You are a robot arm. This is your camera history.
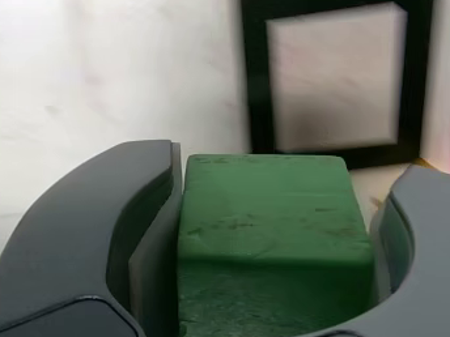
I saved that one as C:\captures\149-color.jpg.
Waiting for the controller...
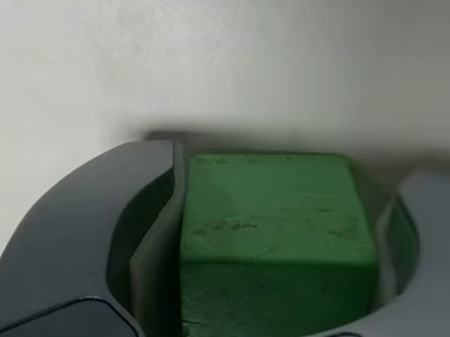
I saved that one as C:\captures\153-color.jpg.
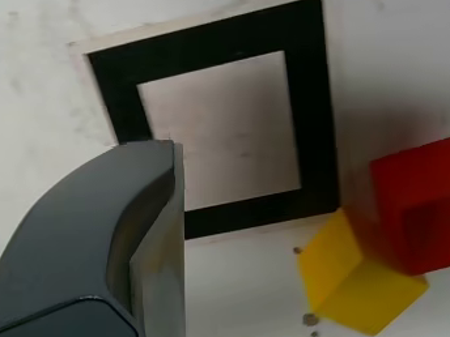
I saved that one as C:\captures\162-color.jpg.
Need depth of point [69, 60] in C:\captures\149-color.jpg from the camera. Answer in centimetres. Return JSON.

{"estimate_cm": 26.1}

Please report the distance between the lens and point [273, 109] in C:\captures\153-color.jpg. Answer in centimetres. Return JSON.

{"estimate_cm": 12.5}

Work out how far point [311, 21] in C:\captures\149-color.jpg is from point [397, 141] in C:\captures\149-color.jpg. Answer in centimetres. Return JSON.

{"estimate_cm": 8.3}

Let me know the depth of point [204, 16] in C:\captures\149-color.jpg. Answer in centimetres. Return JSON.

{"estimate_cm": 25.6}

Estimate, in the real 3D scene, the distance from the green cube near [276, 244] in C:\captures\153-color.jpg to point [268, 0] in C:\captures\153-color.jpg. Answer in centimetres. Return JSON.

{"estimate_cm": 5.1}

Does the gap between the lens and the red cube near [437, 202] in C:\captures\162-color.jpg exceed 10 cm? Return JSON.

{"estimate": true}

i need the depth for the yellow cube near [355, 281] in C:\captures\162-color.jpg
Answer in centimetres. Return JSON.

{"estimate_cm": 23.6}

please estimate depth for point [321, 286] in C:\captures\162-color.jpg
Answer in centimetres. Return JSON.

{"estimate_cm": 24.8}

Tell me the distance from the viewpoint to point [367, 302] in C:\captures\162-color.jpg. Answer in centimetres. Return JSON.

{"estimate_cm": 24.4}

